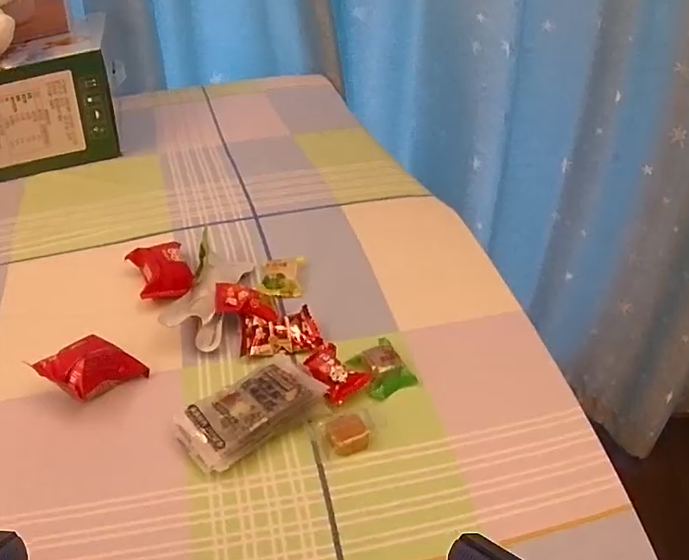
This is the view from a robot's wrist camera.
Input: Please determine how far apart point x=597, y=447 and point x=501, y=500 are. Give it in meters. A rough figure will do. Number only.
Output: 0.08
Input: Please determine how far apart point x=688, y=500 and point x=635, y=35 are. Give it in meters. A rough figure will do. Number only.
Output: 0.95
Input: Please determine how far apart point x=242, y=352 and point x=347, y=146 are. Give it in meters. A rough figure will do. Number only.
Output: 0.34
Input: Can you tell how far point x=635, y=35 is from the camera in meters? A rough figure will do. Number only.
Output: 0.90
